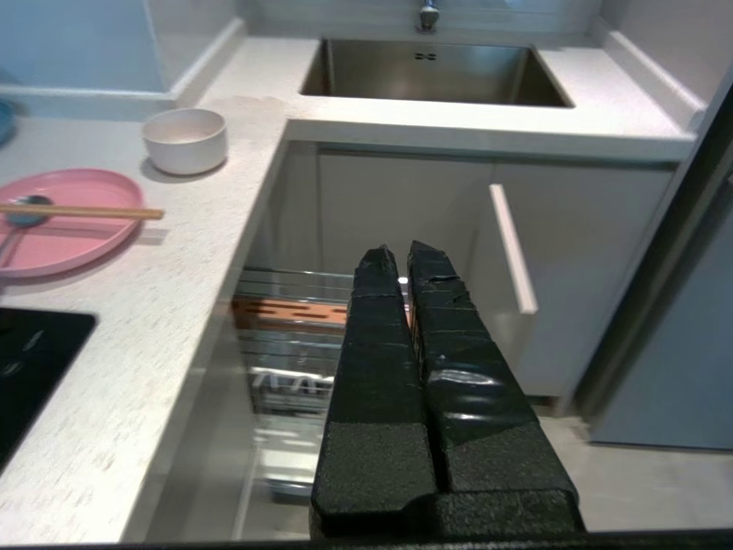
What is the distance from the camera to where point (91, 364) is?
16.81 inches

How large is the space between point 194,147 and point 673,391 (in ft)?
3.698

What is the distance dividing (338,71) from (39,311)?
3.034 feet

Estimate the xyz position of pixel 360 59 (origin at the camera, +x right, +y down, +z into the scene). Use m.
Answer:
(-0.016, -0.502, 1.164)

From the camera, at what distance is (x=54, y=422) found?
38.3 cm

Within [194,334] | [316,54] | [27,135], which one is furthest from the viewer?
[316,54]

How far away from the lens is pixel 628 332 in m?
1.068

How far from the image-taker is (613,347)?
3.768ft

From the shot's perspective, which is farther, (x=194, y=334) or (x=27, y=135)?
(x=27, y=135)

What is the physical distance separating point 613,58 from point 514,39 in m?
0.235

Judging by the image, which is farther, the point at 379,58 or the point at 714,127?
the point at 379,58

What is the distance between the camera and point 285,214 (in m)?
0.912

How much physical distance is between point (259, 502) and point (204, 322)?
1.586 feet

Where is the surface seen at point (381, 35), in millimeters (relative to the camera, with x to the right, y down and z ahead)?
(34, -562, 1170)

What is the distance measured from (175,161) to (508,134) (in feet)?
1.702

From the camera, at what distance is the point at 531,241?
0.962m

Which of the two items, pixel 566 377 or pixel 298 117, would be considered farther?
pixel 566 377

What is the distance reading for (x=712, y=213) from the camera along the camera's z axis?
83.1cm

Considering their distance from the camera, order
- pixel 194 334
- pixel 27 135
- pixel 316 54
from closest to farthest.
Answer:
pixel 194 334 → pixel 27 135 → pixel 316 54

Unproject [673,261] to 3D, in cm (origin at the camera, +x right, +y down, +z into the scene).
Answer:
(56.5, -2.4, 91.7)

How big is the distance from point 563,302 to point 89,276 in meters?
0.897

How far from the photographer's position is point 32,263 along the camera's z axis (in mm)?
512

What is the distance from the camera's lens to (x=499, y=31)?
126.5cm
